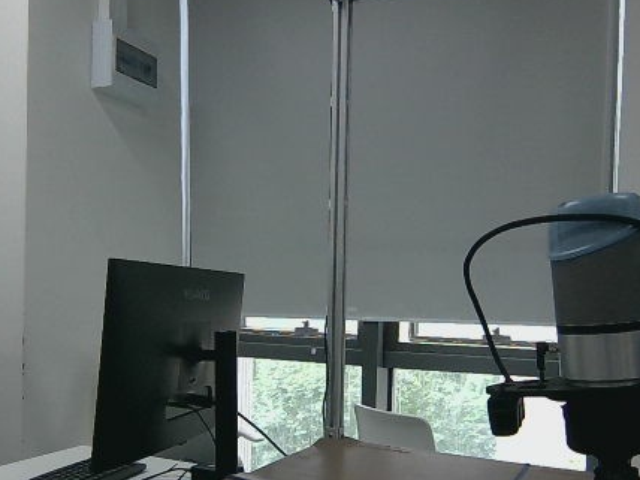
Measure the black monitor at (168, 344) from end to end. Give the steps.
Actual size ≈ 32.3 cm
Endpoints: (163, 455), (172, 265)
Size in the image = √((172 − 163)² + (455 − 265)²) = 190 px
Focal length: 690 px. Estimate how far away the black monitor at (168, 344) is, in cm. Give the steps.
Distance from the camera = focal length × actual size ÷ size in the image = 690 × 32.3 ÷ 190 = 117.3 cm
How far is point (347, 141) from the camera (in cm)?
143.2
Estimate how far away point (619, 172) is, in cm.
226.9
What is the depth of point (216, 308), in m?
1.350
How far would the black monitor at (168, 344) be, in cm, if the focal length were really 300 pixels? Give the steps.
Distance from the camera = focal length × actual size ÷ size in the image = 300 × 32.3 ÷ 190 = 51.0 cm
